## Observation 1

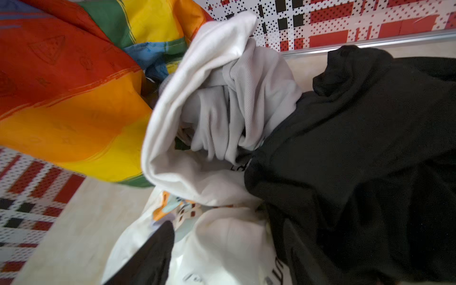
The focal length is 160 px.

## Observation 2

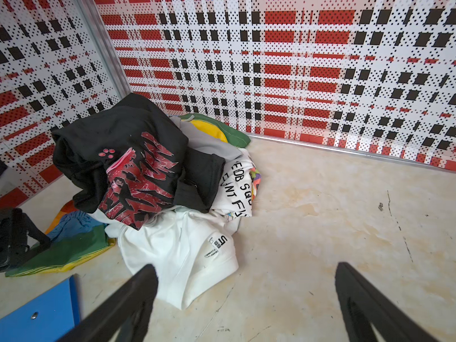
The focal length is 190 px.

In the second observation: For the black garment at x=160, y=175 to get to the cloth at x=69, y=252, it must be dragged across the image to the left.
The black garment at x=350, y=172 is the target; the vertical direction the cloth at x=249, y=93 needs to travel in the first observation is down.
